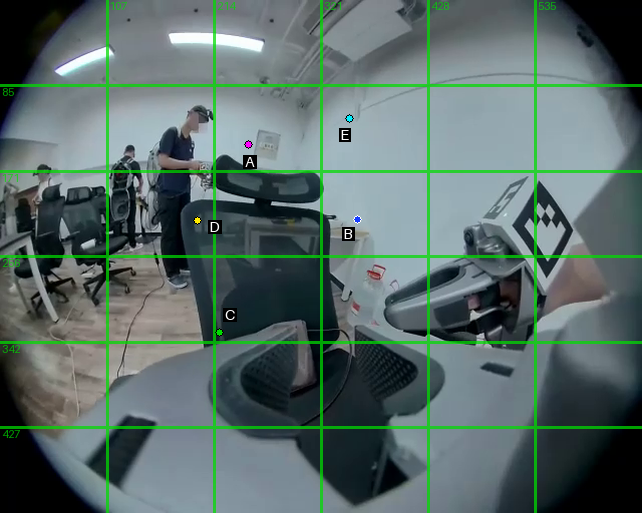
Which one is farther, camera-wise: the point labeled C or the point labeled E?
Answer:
point labeled E
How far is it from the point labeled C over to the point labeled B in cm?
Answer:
140
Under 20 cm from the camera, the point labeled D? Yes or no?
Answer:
No.
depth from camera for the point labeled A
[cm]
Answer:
232
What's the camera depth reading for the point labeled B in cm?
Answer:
146
